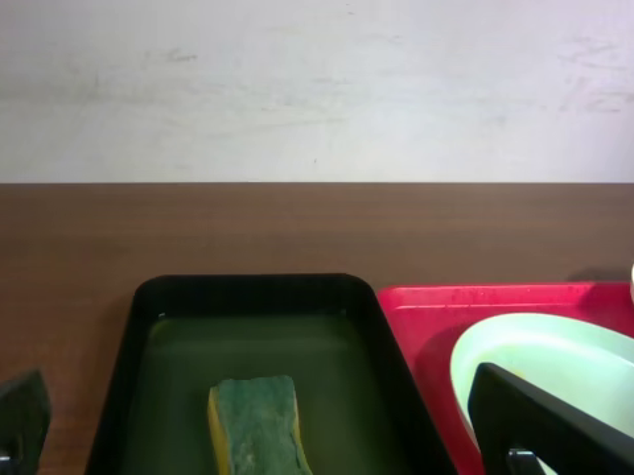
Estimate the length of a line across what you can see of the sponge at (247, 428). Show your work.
Physical size ≈ 5.2 cm
Endpoints: (210, 432), (297, 425)
Size in the image = √((297 − 210)² + (432 − 425)²) = 87 px
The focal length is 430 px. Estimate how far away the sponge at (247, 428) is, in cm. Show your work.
Depth = focal length × physical size / size in the image = 430 × 5.2 / 87 = 25.7 cm
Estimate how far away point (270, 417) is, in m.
0.252
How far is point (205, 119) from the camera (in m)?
0.577
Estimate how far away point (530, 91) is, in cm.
59.4
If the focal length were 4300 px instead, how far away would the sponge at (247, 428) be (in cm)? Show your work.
Depth = focal length × physical size / size in the image = 4300 × 5.2 / 87 = 257.0 cm
